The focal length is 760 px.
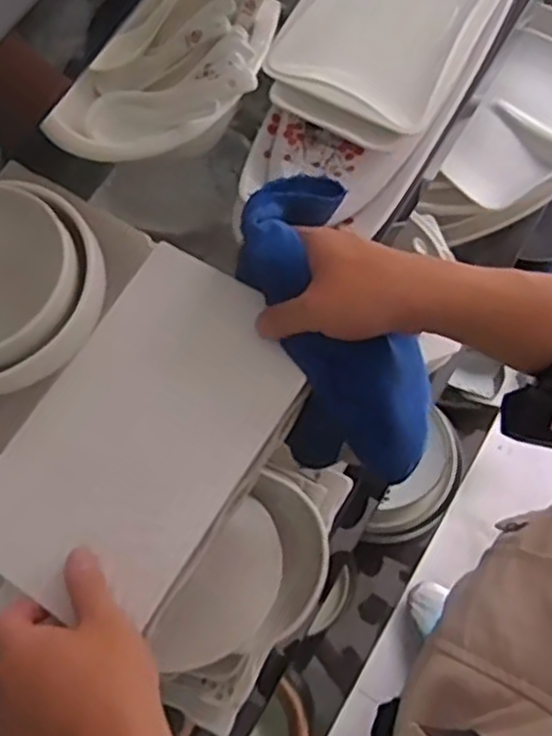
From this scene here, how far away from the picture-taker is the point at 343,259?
17.85 inches

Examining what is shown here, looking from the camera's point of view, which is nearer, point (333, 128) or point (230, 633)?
point (333, 128)

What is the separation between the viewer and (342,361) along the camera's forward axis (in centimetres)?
49.3

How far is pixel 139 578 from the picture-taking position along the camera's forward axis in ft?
1.583

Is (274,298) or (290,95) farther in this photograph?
(290,95)

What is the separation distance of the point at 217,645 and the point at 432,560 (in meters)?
0.786

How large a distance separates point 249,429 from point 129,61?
341mm

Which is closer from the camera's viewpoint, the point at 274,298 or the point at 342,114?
the point at 274,298

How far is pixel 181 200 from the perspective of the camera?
3.042 feet

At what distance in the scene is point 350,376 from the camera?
501 mm

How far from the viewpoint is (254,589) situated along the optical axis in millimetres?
807

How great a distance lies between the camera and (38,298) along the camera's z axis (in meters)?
0.547

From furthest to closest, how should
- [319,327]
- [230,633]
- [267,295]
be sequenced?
1. [230,633]
2. [267,295]
3. [319,327]

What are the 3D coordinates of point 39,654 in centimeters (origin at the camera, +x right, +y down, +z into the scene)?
(-12.7, 15.4, 43.1)

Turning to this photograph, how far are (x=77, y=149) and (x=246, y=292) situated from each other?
0.168m

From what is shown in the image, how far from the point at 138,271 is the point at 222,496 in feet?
0.593

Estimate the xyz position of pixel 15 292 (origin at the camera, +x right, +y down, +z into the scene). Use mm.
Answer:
(-184, -55, 548)

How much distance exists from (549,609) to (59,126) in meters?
0.459

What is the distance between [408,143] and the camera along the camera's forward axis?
1.905 feet

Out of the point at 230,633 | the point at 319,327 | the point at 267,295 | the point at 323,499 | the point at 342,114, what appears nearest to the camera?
the point at 319,327

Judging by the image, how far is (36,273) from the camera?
0.545 metres

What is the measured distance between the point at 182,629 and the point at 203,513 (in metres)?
0.313

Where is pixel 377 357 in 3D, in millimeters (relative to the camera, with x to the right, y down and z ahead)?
(68, -8, 498)
